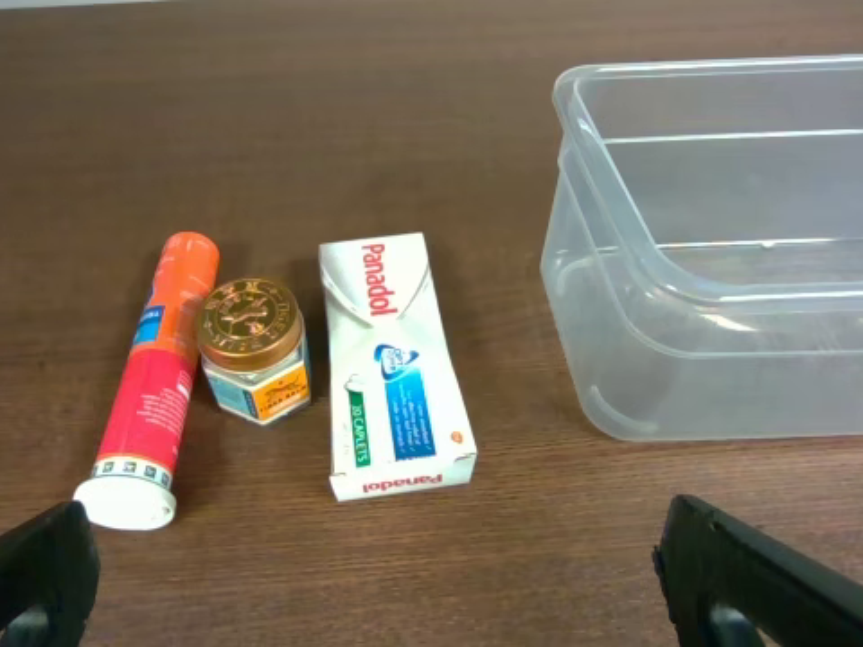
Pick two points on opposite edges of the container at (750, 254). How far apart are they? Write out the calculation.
Actual size ~ 15.4 cm
Edge pixels: (745, 62), (757, 436)
Size in the image = sqrt((757 - 745)**2 + (436 - 62)**2) = 374 px
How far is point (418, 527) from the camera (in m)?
0.221
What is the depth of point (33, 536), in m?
0.080
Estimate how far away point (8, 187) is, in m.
0.359
